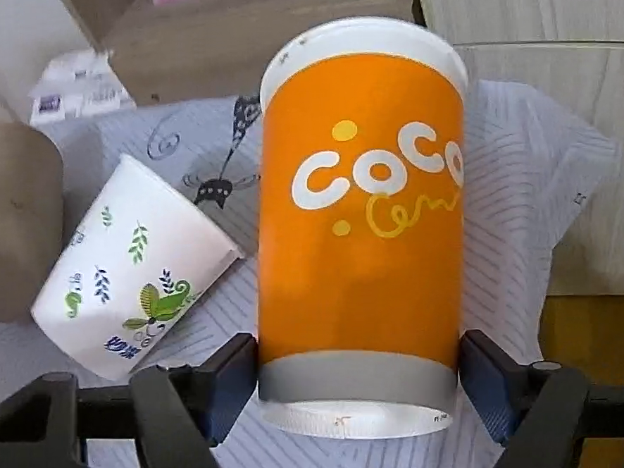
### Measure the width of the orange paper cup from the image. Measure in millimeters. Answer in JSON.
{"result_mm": 56}

